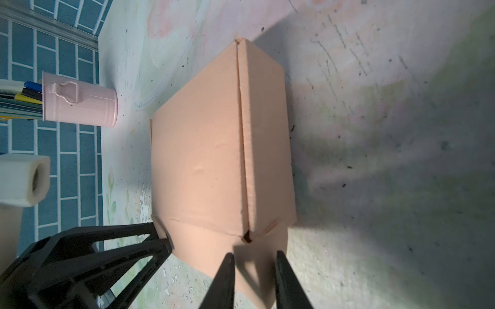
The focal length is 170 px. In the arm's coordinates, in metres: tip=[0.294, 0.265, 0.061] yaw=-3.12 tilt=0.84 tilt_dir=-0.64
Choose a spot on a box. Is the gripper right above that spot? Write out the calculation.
Box: pixel (204, 160)
Where the gripper would land: (251, 259)
Offset right in the picture ≈ -0.037 m
Offset up in the picture ≈ 0.051 m
Picture right, in the arm's axes = (cos(yaw), sin(yaw)) = (cos(-3.12), sin(-3.12)) = (-1.000, -0.022)
Picture up, in the arm's axes = (-sin(yaw), cos(yaw)) = (0.022, -1.000)
Move = offset right × picture right + offset up × picture up = -0.037 × (-1.000, -0.022) + 0.051 × (0.022, -1.000) = (0.038, -0.050) m
Goal = tip + move = (0.294, 0.265) + (0.038, -0.050) = (0.332, 0.215) m
Length of the move = √(0.038² + (-0.050)²) = 0.063 m
Lined up (within 0.02 m)? 0.063 ≥ 0.02, so no
